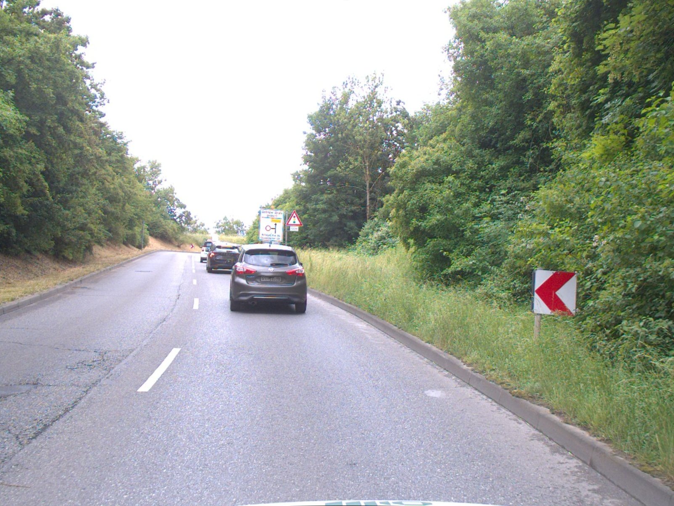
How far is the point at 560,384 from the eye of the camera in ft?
21.0

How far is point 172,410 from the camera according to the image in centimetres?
635

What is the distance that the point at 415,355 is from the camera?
394 inches

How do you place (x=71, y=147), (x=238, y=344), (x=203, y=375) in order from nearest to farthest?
(x=203, y=375)
(x=238, y=344)
(x=71, y=147)

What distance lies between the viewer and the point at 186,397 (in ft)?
22.6

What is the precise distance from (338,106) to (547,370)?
161ft

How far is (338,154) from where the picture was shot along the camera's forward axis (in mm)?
53557

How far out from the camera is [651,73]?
1005cm

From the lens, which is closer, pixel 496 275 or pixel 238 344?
pixel 238 344

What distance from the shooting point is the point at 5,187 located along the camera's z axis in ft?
63.0

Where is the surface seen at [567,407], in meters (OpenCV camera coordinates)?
(2.03, 1.29, 5.97)

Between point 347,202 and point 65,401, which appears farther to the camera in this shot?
point 347,202

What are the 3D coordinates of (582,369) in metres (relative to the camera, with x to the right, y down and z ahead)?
(2.26, 1.02, 6.25)

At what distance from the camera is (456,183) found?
17071 mm

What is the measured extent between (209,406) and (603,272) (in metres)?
4.61

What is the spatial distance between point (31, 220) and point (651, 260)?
21.6m

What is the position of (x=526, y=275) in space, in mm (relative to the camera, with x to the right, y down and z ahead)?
(3987, 460, 14265)

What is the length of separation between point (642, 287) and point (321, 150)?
48.3 meters

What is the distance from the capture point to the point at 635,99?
11697mm

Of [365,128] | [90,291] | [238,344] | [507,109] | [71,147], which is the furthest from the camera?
[365,128]

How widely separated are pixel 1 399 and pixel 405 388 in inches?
163

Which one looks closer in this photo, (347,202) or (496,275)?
(496,275)

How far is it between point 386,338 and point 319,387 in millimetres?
4450
